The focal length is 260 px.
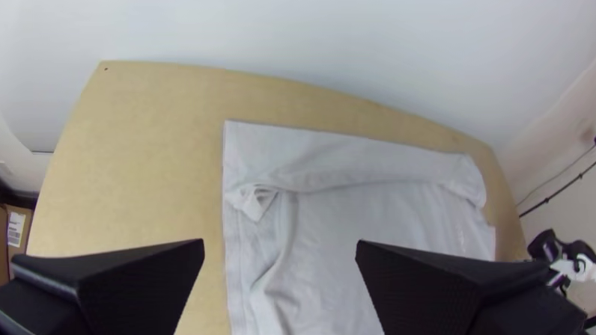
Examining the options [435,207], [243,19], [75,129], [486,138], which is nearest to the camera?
[75,129]

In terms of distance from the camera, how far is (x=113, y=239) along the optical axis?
0.243 metres

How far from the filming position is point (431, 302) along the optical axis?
55 millimetres

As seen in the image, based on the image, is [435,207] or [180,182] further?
[435,207]

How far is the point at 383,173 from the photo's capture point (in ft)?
1.488

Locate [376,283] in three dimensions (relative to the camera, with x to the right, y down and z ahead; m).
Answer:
(0.030, 0.043, 0.087)

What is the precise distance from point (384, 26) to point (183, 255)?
20.26 inches

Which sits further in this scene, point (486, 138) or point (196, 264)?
point (486, 138)

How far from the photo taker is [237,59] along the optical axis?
0.460 metres

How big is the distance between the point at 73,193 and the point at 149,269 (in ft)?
1.025

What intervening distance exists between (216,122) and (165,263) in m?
0.343

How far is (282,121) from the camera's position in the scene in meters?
0.436

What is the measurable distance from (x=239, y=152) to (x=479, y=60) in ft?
2.067

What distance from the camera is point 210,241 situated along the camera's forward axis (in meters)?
0.291

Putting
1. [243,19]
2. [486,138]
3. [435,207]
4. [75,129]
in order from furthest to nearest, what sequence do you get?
1. [486,138]
2. [435,207]
3. [243,19]
4. [75,129]

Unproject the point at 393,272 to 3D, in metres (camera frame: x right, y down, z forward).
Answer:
(0.032, 0.034, 0.077)

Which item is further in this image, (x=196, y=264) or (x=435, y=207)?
(x=435, y=207)

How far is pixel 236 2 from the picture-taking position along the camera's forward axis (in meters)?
0.359

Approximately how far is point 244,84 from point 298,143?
0.156m

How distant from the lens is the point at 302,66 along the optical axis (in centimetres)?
50.2

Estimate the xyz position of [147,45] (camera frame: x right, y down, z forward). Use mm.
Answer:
(-272, -231, 382)

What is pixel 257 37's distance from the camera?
0.427 meters

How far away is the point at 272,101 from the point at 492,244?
0.626 meters
